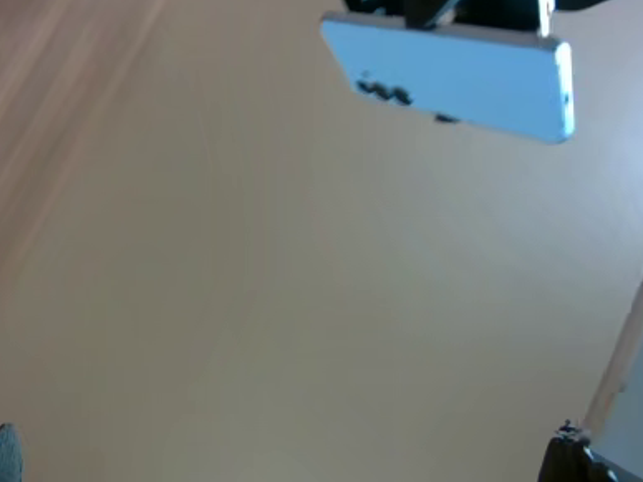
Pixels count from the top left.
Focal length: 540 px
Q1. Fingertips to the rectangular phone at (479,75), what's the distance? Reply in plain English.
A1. The gap is 24.9 centimetres.

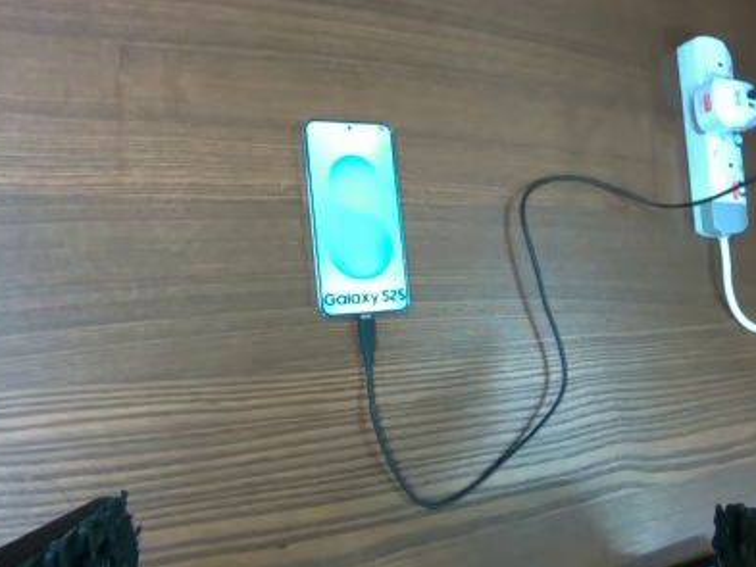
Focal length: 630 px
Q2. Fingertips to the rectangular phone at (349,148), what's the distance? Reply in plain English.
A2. The gap is 41.0 centimetres.

